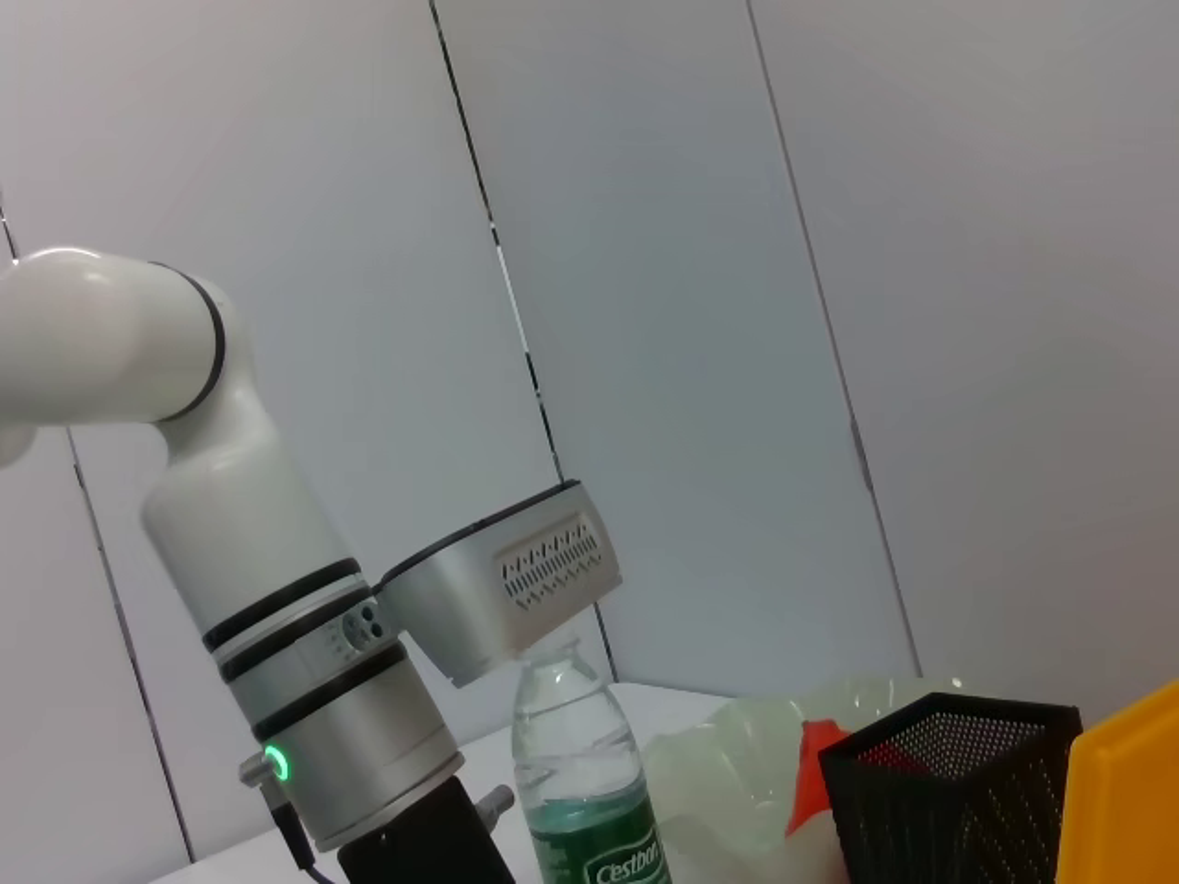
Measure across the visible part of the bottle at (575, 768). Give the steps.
True size ~ 5.8 cm
Edges: (517, 783), (637, 753)
Size in pixels = sqrt((637 - 517)**2 + (783 - 753)**2) = 124 px
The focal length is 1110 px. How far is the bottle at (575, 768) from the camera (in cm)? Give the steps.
Depth = focal length * true size / size in pixels = 1110 * 5.8 / 124 = 51.9 cm
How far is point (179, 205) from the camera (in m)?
0.923
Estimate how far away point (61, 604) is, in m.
0.857
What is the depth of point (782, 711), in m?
0.698
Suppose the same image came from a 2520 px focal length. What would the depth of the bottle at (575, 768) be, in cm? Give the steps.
Depth = focal length * true size / size in pixels = 2520 * 5.8 / 124 = 117.9 cm
